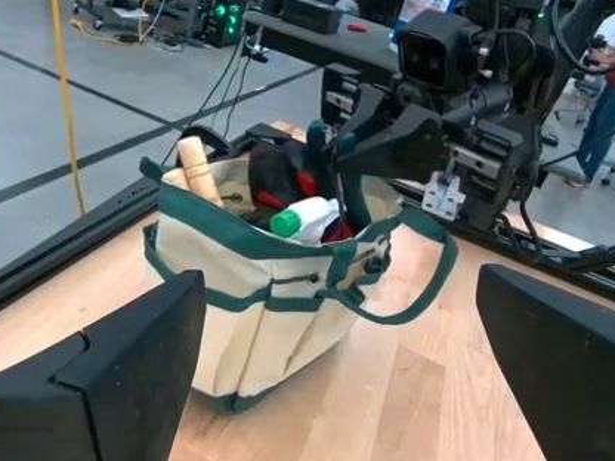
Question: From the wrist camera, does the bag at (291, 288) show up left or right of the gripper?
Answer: Left

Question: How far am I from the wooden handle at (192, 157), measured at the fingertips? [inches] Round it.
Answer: Roughly 9 inches

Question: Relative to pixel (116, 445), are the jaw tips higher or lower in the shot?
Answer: Higher

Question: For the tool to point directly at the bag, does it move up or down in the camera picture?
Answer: Down

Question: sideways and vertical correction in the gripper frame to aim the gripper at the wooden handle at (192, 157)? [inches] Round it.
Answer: Left 3 inches; down 1 inch

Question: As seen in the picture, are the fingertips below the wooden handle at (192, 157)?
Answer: Yes

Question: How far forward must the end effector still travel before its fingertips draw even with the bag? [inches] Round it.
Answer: Roughly 6 inches

